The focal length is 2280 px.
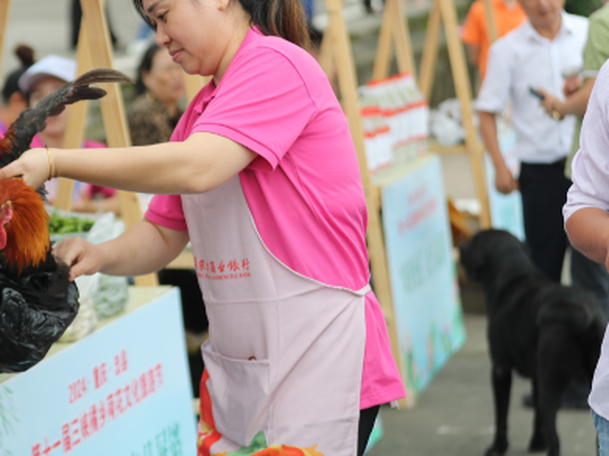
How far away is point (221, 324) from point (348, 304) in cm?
31

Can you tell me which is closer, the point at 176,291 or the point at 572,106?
the point at 176,291

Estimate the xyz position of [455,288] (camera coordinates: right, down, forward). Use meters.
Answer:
(0.97, 0.39, 14.77)

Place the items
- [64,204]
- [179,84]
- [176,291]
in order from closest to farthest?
[176,291], [64,204], [179,84]

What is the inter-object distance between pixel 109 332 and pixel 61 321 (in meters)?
1.91

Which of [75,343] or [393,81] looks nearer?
[75,343]

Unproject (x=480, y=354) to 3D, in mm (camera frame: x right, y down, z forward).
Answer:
(1119, 803, 14568)

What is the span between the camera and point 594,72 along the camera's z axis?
10.0 meters

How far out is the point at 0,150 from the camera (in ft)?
16.3

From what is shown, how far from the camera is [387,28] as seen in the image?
16.6m

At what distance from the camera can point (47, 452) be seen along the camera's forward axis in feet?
21.2

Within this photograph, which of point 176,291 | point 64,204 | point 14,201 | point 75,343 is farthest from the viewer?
point 64,204

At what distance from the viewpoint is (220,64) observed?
5211mm

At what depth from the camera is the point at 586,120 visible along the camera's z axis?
507cm

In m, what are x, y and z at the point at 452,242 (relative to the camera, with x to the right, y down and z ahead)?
(1.07, 0.10, 16.58)

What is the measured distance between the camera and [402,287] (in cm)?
1282

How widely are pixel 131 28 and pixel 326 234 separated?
2408cm

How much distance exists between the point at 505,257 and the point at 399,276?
153cm

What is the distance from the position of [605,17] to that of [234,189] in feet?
16.6

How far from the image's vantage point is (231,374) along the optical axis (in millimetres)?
5373

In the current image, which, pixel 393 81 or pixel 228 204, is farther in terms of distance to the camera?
pixel 393 81

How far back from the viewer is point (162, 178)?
4.65 m

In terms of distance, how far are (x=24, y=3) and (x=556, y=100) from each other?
938 inches
